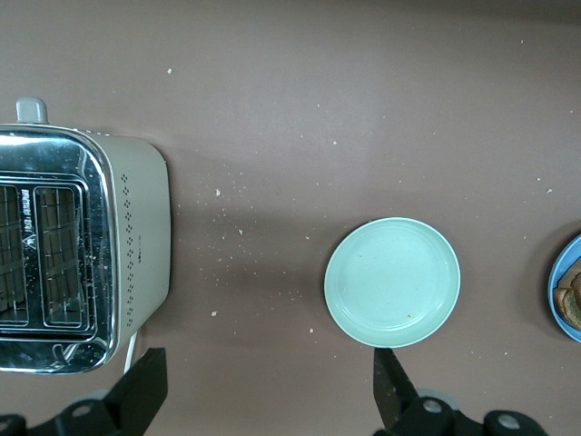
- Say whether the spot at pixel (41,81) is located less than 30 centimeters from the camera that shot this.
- No
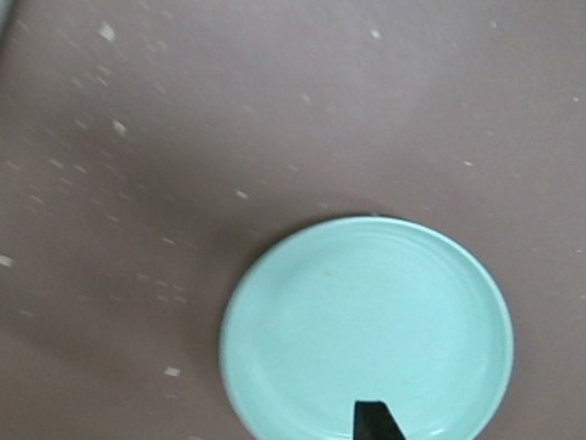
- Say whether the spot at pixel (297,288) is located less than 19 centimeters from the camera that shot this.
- No
